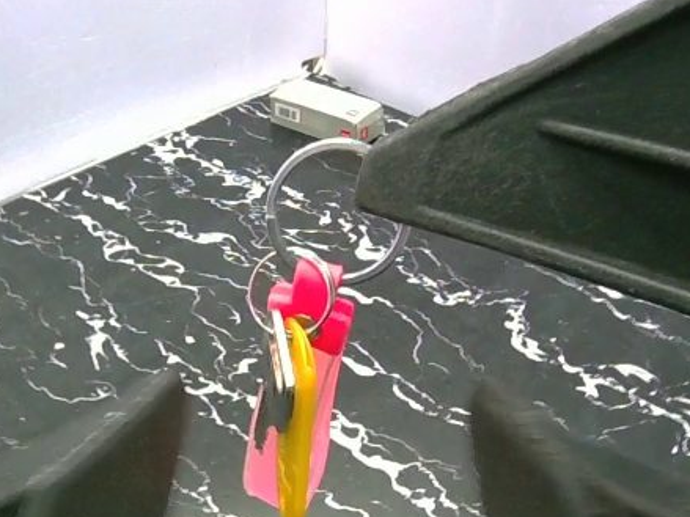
Estimate the camera's range to the key at (294, 453). A rough figure will do.

approximately 13 cm

